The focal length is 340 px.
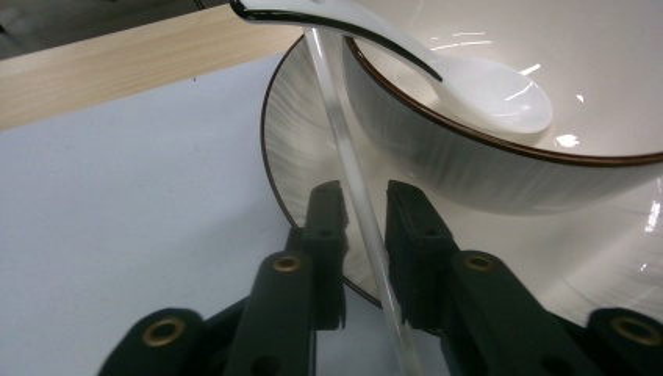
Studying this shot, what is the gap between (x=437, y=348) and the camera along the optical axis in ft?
0.315

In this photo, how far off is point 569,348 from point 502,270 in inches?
0.76

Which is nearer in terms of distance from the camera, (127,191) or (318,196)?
(318,196)

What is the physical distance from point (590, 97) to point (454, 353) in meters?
0.122

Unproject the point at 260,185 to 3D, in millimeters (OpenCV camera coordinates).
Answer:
(-33, -1, 156)

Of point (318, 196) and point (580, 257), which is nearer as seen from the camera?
point (318, 196)

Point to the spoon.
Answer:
[469,94]

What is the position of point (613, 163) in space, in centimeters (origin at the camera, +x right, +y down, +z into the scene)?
(6.2, -0.5, 7.4)

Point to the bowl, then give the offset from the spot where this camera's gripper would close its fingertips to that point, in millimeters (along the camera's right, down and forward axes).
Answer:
(501, 168), offset (32, -12, -31)

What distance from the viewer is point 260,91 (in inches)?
7.38

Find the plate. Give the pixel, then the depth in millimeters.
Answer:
(293, 141), 146 millimeters

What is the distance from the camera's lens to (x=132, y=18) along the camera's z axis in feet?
4.416

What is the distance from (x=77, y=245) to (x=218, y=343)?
0.113 meters

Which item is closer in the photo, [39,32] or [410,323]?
[410,323]

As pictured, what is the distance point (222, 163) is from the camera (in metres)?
0.162

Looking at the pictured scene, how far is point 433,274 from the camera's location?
7.5 centimetres

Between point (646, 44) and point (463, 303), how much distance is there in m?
0.125

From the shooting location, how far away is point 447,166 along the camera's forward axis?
0.091 m

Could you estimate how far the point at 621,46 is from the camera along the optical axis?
12.4 centimetres

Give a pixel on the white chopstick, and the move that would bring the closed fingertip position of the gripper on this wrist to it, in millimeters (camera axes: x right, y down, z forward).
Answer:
[349,168], offset (-4, -14, -1)

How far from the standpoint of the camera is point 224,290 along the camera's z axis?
131 mm
